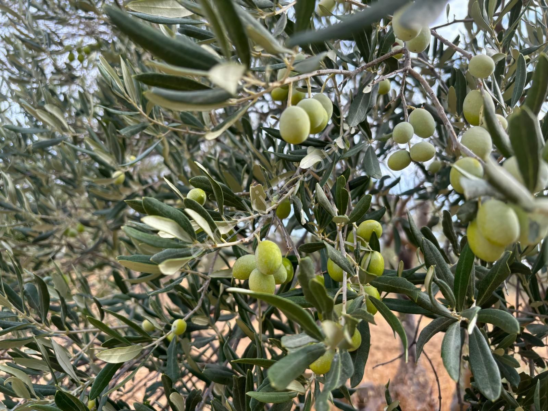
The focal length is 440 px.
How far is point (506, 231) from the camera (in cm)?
20.2
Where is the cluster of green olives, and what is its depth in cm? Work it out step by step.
Location: (405, 135)
Edge pixels: (399, 170), (426, 111)
Apparent size = √((426 - 399)² + (170 - 111)²) = 65 px
Real size ≈ 5.1 cm
Depth = focal length · real size / apparent size = 440 · 5.1 / 65 = 34.5 cm
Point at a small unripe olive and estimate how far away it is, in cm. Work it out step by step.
Location: (498, 222)
Edge pixels: (484, 202), (512, 242)
Apparent size = √((512 - 484)² + (242 - 202)²) = 49 px
Real size ≈ 2.2 cm
Depth = focal length · real size / apparent size = 440 · 2.2 / 49 = 19.8 cm
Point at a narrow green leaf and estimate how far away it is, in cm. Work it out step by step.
Location: (484, 366)
Edge pixels: (474, 327), (494, 400)
Apparent size = √((494 - 474)² + (400 - 327)²) = 76 px
Real size ≈ 4.9 cm
Depth = focal length · real size / apparent size = 440 · 4.9 / 76 = 28.4 cm
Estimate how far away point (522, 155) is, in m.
0.200
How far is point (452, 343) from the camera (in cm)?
27.6
